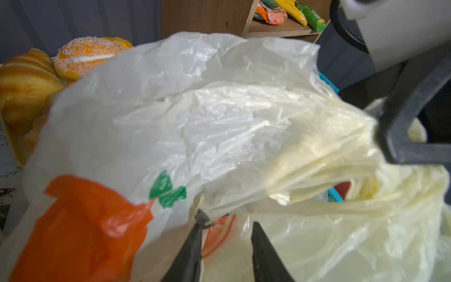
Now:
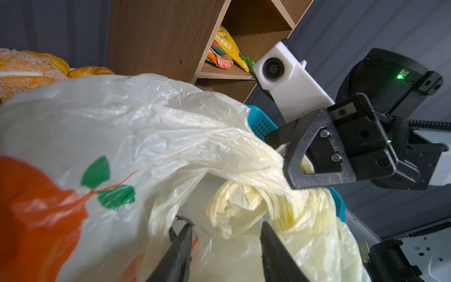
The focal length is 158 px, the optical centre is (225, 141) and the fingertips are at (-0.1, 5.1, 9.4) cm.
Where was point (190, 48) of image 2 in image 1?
[236, 6]
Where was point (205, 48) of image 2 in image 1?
[252, 2]
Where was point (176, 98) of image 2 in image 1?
[215, 59]
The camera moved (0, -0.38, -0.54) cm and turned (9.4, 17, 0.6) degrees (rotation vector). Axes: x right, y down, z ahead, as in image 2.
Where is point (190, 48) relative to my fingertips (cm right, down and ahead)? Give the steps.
Match in image 1: (236, 6)
Lens distortion: small
With the camera's turn undone = (236, 6) rotated by (-9.4, -17, -0.6) degrees = (189, 43)
Parallax in y = 43 - 48 = -5 px, too small to triangulate
Depth ≈ 25.9 cm
Right of the camera ≈ -5.8 cm
Down from the camera ≈ -14.2 cm
Offset = (right, down, depth) - fingertips = (-5.8, -14.2, 25.9) - (-0.1, 5.1, 9.4) = (-5.7, -19.3, 16.5) cm
Would closing now pinch that exact spot? no
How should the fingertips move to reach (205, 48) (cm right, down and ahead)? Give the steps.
Match in image 1: (252, 2)
Lens distortion: small
With the camera's turn undone = (252, 2) rotated by (-9.4, -17, -0.6) degrees = (203, 43)
Parallax in y = 43 - 48 = -5 px, too small to triangulate
Depth ≈ 24.5 cm
Right of the camera ≈ -3.2 cm
Down from the camera ≈ -13.5 cm
Offset = (right, down, depth) - fingertips = (-3.2, -13.5, 24.5) - (-0.1, 5.1, 9.4) = (-3.1, -18.6, 15.1) cm
Would closing now pinch that exact spot? no
